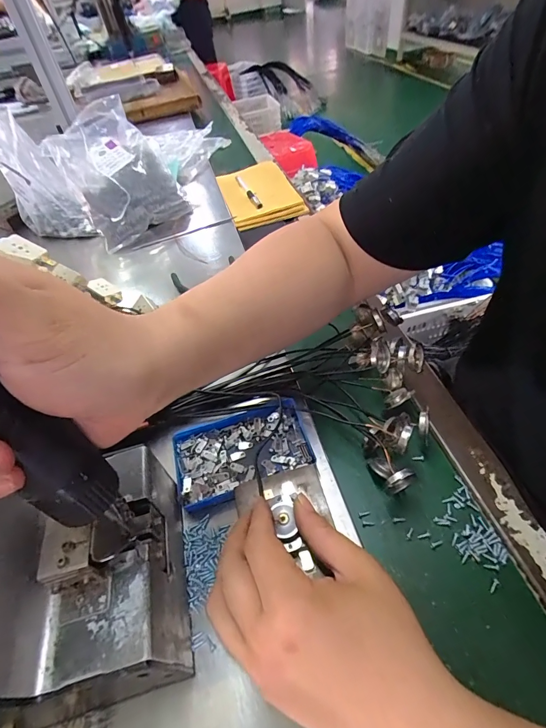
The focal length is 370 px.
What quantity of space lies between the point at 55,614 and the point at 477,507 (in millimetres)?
294

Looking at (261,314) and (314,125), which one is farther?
(314,125)

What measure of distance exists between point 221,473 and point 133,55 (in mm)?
2141

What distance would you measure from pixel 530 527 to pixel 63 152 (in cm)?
81.0

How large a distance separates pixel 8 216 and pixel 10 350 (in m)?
0.763

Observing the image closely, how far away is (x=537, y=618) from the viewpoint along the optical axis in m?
0.250

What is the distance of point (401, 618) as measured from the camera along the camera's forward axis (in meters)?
0.188

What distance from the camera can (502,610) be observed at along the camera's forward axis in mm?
255

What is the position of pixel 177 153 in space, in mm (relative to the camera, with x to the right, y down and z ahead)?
(-208, -460, 812)

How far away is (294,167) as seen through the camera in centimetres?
163.2

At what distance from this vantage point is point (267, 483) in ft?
0.923

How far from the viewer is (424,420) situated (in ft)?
1.037

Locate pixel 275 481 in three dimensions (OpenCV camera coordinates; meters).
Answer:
(0.002, 0.088, 0.282)

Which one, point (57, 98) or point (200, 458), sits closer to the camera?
point (200, 458)

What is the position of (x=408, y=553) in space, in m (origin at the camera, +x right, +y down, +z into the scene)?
(0.102, 0.143, 0.281)

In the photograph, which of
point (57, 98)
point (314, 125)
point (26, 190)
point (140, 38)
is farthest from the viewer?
point (314, 125)

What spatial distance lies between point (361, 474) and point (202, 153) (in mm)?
773

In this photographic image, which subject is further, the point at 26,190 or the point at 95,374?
the point at 26,190

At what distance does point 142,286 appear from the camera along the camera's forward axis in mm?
652

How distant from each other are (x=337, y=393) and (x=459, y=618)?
19.7 centimetres

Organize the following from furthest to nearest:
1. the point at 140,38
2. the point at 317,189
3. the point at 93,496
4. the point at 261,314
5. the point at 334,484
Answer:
the point at 140,38
the point at 317,189
the point at 334,484
the point at 261,314
the point at 93,496

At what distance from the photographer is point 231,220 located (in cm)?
62.3

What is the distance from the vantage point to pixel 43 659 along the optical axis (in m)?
0.180
